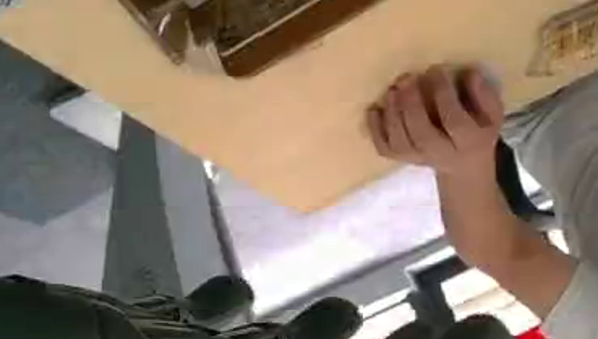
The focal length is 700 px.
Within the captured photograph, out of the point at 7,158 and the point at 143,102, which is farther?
the point at 7,158

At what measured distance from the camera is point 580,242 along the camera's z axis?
39.65 inches

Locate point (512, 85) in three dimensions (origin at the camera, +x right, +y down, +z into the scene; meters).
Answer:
(0.206, -0.081, 0.665)

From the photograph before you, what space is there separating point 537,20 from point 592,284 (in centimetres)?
43.6

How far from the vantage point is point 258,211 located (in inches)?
101.87

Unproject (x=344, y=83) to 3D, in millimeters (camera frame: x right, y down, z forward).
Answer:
(37, -70, 566)

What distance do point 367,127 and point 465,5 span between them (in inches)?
6.37

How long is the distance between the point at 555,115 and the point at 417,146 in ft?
1.78

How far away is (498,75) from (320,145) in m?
0.18

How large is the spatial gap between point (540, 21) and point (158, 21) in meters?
0.41

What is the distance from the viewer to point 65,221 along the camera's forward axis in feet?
7.09

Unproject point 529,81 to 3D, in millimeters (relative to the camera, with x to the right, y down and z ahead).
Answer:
(224, -85, 672)

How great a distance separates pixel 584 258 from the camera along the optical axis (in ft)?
3.29

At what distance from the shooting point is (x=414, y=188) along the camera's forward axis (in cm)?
289.8

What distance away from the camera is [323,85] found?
1.823 feet

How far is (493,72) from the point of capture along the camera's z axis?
0.63 metres

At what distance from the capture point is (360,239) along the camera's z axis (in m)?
3.18

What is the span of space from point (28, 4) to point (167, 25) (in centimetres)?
15.6

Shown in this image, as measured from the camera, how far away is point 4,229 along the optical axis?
2093 millimetres
